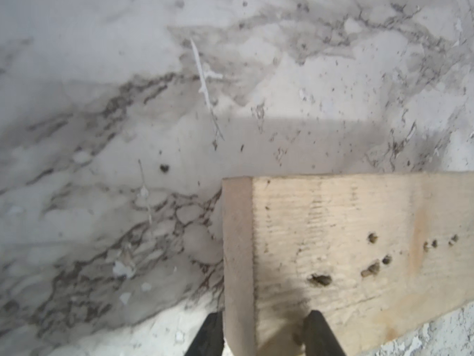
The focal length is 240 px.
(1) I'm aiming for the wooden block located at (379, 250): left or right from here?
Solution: Right
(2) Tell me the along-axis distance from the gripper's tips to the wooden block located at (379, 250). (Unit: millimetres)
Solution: 19 mm
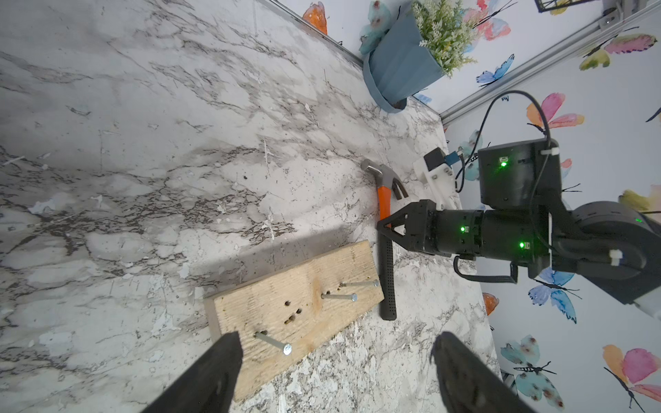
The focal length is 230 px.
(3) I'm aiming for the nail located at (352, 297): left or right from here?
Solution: Right
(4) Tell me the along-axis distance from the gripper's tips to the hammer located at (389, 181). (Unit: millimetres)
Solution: 355 mm
